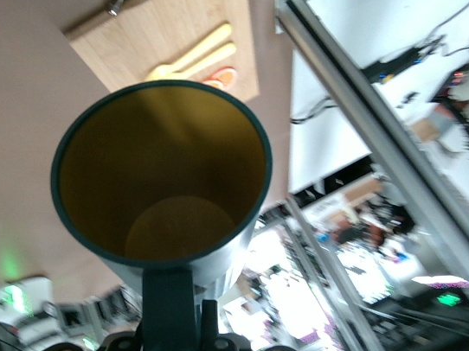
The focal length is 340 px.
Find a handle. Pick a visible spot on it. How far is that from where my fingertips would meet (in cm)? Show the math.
Where the fingertips would meet: pixel (181, 330), depth ≈ 16.4 cm
Handle: pixel (169, 308), depth ≈ 11.0 cm
Ahead = object depth - fingertip depth = 11.0 - 16.4 = -5.4 cm
Right of the fingertips ≈ -0.1 cm
Down from the fingertips ≈ -2.8 cm
Total distance = √(ahead² + right² + down²) = √((-5.4)² + (-0.1)² + (-2.8)²) = 6.1 cm
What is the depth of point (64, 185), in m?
0.128
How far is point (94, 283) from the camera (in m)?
1.508
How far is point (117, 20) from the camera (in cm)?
41.0
